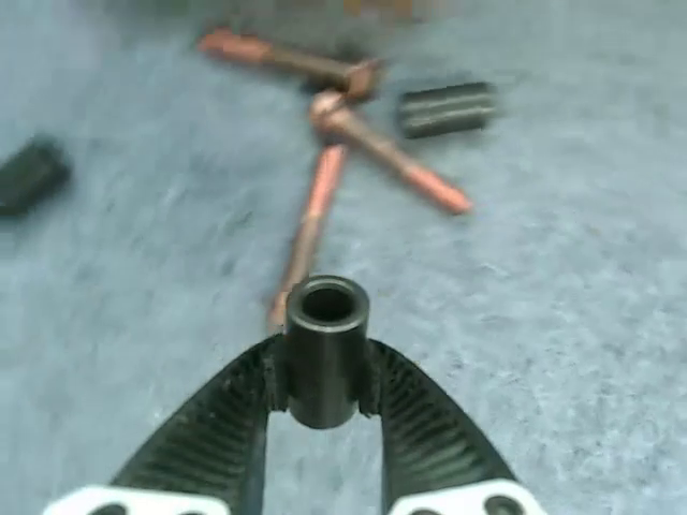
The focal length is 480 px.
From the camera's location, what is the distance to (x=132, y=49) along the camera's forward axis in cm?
20.5

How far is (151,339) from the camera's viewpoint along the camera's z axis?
0.687 feet

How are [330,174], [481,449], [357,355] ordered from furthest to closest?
1. [330,174]
2. [357,355]
3. [481,449]

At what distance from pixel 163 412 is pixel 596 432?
0.600 feet

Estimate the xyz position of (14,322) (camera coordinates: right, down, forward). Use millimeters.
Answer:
(-149, 28, 212)

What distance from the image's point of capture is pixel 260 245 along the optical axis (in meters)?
0.206

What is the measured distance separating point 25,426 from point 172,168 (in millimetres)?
131

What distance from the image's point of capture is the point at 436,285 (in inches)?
8.00

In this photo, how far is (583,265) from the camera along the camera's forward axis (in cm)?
20.1

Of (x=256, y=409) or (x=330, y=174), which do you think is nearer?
(x=256, y=409)

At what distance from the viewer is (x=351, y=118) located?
0.631ft

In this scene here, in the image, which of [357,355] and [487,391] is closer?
[357,355]

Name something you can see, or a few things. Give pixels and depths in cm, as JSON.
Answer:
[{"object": "sleeve", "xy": [324, 343], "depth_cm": 10.2}]

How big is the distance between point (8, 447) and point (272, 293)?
0.137 meters

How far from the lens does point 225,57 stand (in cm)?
20.2

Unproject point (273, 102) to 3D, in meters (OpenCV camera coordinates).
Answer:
(-0.035, -0.065, 0.204)

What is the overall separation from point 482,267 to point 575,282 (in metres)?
0.039

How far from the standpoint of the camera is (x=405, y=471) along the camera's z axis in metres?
0.082
